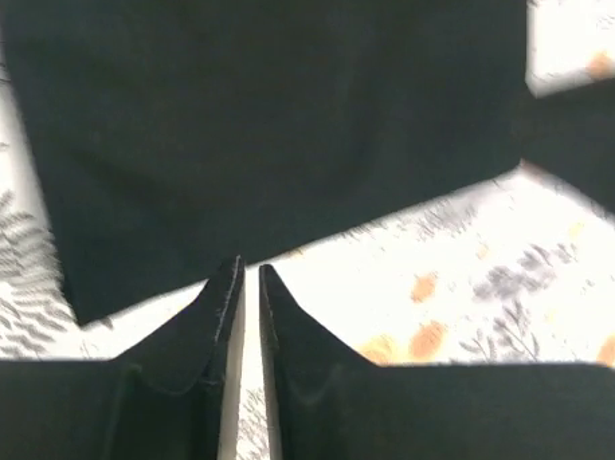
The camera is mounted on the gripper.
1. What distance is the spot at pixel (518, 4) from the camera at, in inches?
10.7 inches
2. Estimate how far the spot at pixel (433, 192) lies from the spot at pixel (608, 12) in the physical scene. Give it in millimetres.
162 millimetres
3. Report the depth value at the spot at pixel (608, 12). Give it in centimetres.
32.1 centimetres
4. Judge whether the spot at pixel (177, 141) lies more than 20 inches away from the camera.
no
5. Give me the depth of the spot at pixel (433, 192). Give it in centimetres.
27.8 centimetres
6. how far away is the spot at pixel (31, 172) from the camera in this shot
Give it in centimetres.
17.1 centimetres
